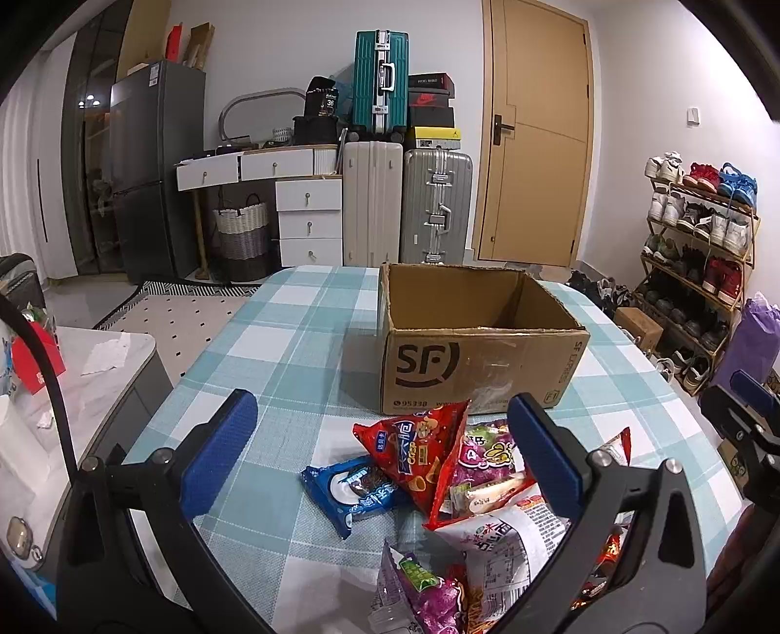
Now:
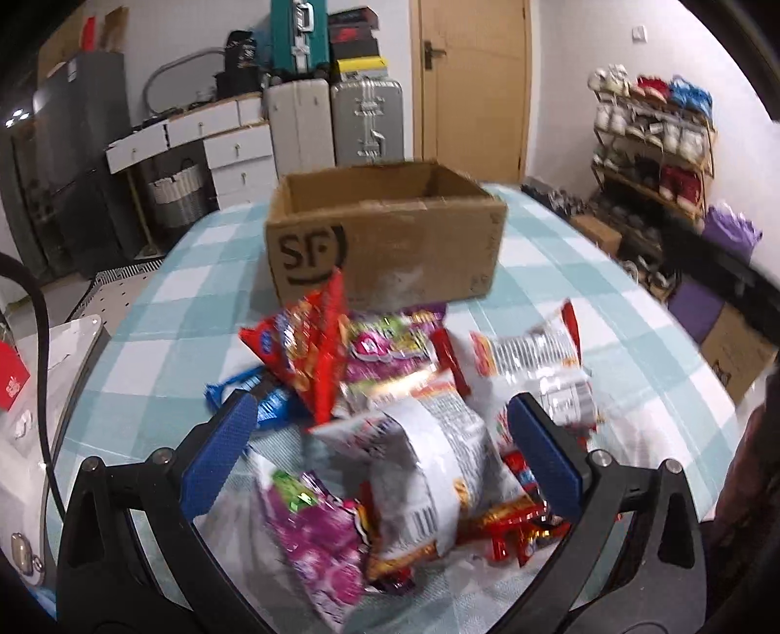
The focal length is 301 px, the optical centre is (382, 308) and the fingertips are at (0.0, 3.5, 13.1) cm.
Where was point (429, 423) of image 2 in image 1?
[531, 525]
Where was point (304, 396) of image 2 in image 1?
[416, 494]
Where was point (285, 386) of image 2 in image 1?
[392, 481]
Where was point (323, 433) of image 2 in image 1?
[445, 531]
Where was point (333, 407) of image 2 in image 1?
[440, 506]
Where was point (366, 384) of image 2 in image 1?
[465, 487]
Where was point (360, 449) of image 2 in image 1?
[473, 544]
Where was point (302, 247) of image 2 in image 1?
[418, 356]
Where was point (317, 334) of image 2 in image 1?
[441, 449]
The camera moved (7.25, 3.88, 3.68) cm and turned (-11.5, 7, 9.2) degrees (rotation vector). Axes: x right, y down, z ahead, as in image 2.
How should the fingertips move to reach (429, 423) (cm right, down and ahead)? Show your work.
In image 1: (531, 525)
Lens distortion: too large to triangulate
Depth ≈ 12.4 cm
Right of the camera ≈ 2.1 cm
Down from the camera ≈ 5.0 cm
Offset = (right, down, depth) - fingertips = (2.1, 5.0, 12.4) - (0.0, 3.5, 13.1) = (2.1, 1.5, -0.7) cm
Would the fingertips close on that exact spot? maybe
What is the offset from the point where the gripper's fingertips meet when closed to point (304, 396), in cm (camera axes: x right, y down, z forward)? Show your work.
In image 1: (416, 494)
Lens distortion: too large to triangulate
Depth ≈ 18.6 cm
Right of the camera ≈ -5.1 cm
Down from the camera ≈ 5.7 cm
Offset = (right, down, depth) - fingertips = (-5.1, 5.7, 18.6) - (0.0, 3.5, 13.1) = (-5.1, 2.2, 5.5) cm
Would the fingertips close on that exact spot? no
